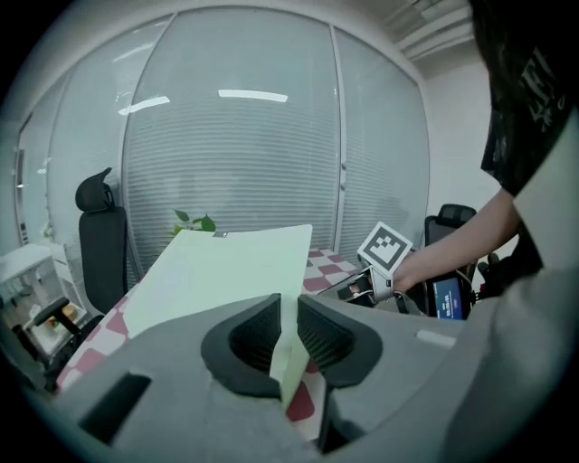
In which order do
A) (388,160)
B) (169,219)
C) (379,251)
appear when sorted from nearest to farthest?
(379,251), (169,219), (388,160)

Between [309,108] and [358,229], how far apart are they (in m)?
0.711

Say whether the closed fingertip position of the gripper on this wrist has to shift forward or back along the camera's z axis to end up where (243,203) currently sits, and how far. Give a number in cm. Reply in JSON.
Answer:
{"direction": "forward", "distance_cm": 46.6}

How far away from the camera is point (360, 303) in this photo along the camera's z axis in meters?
0.212

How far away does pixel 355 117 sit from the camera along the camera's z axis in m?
0.603

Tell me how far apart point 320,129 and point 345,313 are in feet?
2.472

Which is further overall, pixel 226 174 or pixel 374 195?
pixel 374 195

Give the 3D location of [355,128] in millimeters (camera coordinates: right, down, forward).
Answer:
(371, -563, 621)

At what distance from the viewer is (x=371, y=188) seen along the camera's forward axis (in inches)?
28.93

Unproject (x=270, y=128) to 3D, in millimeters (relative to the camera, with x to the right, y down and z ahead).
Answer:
(-83, -446, 525)

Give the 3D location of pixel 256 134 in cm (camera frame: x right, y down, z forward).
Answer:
(-14.5, -41.3, 51.6)

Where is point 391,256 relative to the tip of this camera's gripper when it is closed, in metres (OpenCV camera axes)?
(0.146, -0.012, 0.067)

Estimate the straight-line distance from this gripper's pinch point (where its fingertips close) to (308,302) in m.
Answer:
0.018

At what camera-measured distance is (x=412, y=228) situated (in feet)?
3.161

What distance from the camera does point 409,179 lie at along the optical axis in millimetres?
830

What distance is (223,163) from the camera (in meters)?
0.512

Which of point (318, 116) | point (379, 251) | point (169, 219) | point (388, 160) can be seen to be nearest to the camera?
point (379, 251)

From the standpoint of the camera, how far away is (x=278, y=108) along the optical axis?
50.5cm

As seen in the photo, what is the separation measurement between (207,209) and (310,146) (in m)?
0.553

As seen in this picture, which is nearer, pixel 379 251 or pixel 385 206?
pixel 379 251

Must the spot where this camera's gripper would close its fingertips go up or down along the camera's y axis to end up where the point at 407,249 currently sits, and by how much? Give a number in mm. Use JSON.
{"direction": "up", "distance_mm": 23}

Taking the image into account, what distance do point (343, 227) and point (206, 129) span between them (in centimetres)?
82.4

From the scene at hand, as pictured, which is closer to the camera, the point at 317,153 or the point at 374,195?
the point at 317,153

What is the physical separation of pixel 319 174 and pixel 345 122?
0.337 meters

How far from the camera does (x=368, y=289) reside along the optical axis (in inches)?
7.87

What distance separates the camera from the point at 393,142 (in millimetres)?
715

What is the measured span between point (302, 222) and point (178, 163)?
630 mm
